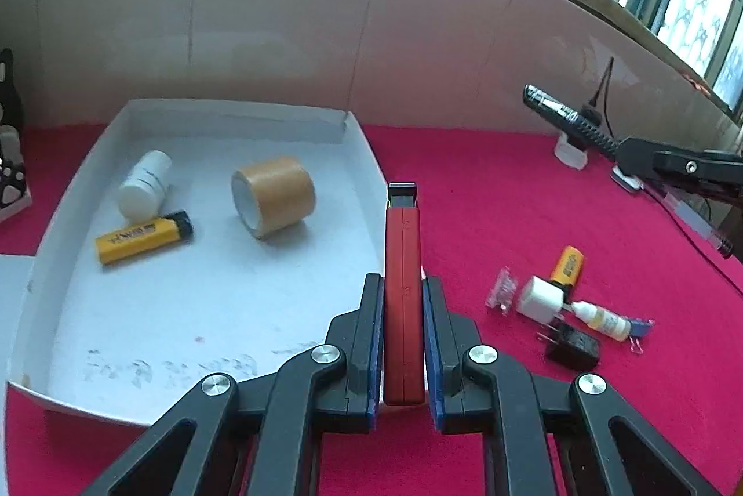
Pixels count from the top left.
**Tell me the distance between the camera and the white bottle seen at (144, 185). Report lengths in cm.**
21.7 centimeters

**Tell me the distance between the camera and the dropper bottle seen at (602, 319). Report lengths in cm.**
26.0 centimeters

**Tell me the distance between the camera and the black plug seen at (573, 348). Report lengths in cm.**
22.5 centimeters

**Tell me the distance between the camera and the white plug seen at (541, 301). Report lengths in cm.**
25.2 centimeters

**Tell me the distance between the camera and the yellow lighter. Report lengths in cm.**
20.2 centimeters

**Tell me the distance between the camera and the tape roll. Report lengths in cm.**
24.2 centimeters

